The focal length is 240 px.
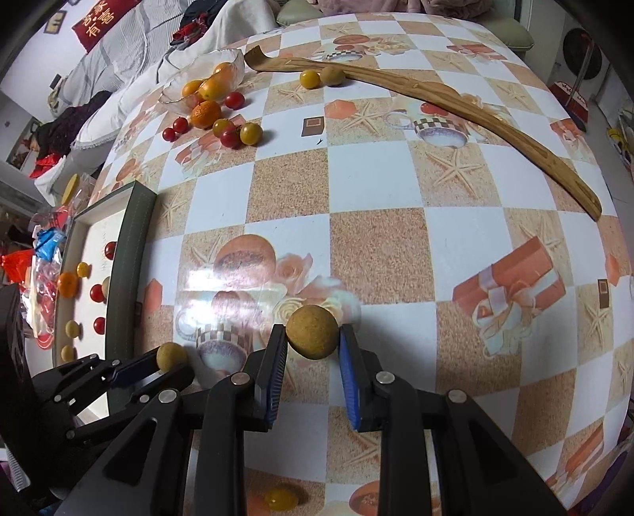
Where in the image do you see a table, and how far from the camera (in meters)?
(377, 191), 0.162 meters

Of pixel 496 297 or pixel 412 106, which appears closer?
pixel 496 297

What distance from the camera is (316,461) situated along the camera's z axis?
0.126 metres

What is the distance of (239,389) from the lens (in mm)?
69

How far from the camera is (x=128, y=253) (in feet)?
0.625

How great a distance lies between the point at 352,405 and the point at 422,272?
100 millimetres

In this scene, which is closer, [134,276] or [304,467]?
[304,467]

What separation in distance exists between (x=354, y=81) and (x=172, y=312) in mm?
289

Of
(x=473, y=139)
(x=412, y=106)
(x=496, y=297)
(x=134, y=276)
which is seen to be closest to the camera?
(x=496, y=297)

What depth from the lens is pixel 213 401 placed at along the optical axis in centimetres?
6.2

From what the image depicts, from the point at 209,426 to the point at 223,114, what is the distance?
0.303 m

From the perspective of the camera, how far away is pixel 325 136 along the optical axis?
0.186 m

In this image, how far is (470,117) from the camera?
150 millimetres

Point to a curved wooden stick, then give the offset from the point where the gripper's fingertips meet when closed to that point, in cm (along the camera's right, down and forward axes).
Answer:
(456, 99), offset (13.3, -19.5, 2.5)

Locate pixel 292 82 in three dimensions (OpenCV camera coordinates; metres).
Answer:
(-0.022, -0.220, 0.222)

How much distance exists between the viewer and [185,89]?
0.236 metres

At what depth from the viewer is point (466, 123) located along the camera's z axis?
156 mm

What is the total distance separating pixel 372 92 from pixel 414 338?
22.4cm

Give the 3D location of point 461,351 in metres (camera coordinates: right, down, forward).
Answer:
(0.091, 0.049, 0.123)
